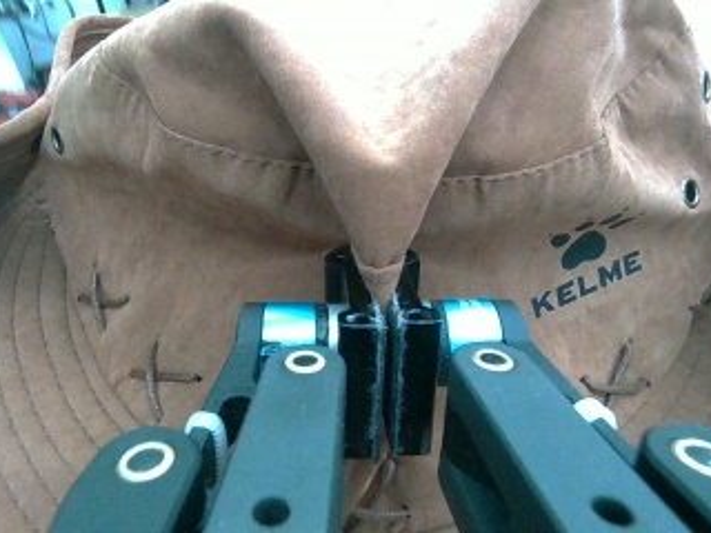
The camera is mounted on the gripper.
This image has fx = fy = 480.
> Distance from the brown hat located at [381, 167] to point [529, 365]? In inches, please.
Somewhere around 2 inches.
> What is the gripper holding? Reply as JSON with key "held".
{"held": "brown fabric hat"}
> What's the camera depth reading for point [507, 374]? In inches, please.
Around 3 inches.
> Depth reading at the brown hat located at [381, 167]? In inches, please.
About 4 inches from the camera.
> Find the depth of point [529, 365]. In inches, please.
3 inches from the camera.
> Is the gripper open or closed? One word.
Closed
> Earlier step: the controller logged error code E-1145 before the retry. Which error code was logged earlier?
E-1145
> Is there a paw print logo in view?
Yes, there is.
